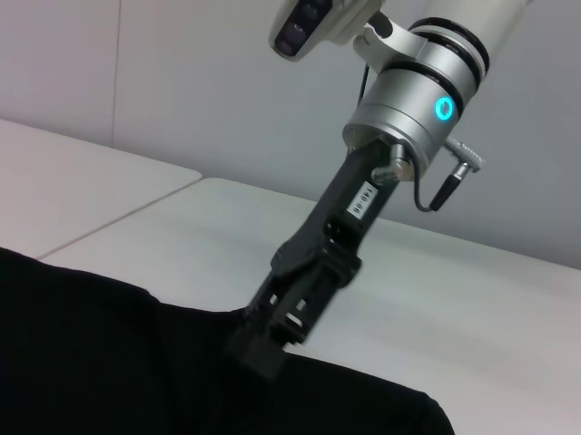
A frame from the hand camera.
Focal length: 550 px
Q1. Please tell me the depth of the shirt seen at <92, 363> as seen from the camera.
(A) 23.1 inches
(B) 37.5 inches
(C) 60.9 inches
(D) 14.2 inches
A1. (D) 14.2 inches

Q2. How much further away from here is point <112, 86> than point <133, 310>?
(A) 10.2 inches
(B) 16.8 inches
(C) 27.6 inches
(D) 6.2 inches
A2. (B) 16.8 inches

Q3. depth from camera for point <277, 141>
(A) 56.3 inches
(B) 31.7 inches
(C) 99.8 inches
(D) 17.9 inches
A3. (B) 31.7 inches

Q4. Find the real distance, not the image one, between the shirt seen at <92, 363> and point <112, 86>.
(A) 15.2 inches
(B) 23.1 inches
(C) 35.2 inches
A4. (B) 23.1 inches

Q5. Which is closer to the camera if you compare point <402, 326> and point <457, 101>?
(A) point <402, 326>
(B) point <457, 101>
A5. (B) point <457, 101>

